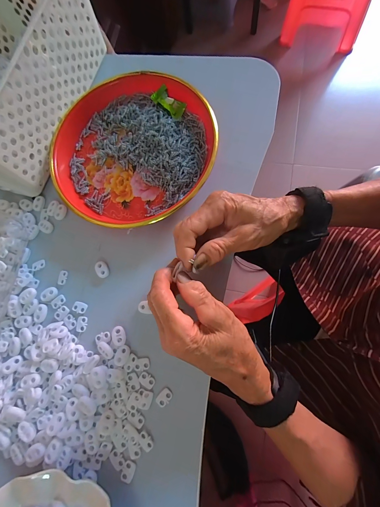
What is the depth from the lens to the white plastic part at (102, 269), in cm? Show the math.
Edges: (101, 260), (101, 278)
Real span across the view ≈ 2.2 cm
Apparent span = 278 − 260 = 18 px
Focal length ≈ 230 px
Depth = focal length × real span ÷ apparent span = 230 × 2.2 ÷ 18 = 28.1 cm
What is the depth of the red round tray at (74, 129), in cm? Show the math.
Edges: (49, 150), (217, 149)
Real span across the view ≈ 22.2 cm
Apparent span = √((217 − 49)² + (150 − 149)²) = 168 px
Depth = focal length × real span ÷ apparent span = 230 × 22.2 ÷ 168 = 30.4 cm
